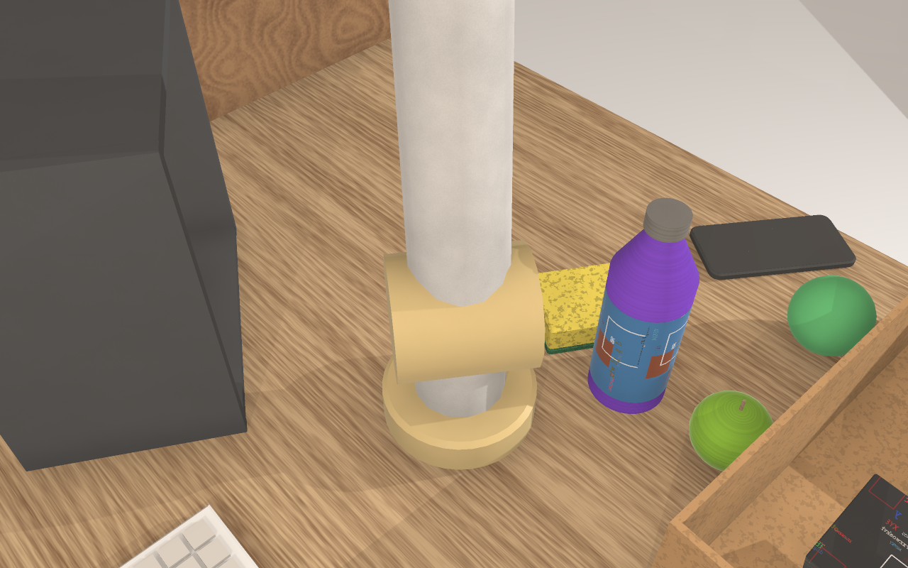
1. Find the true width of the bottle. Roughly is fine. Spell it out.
Six centimetres.
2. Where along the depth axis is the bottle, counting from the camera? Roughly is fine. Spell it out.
Fifty-six centimetres.
